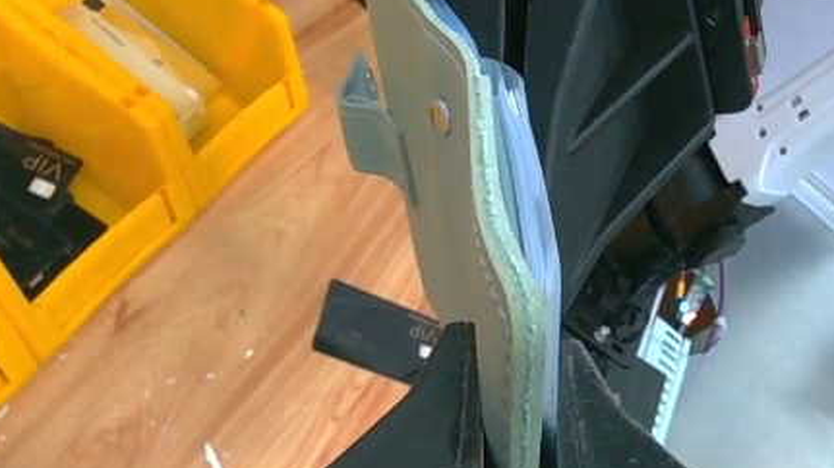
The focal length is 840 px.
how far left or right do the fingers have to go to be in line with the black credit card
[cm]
10.1 to the left
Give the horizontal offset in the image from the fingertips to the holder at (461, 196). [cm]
0.9 to the left
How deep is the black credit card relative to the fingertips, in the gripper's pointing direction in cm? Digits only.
21.9
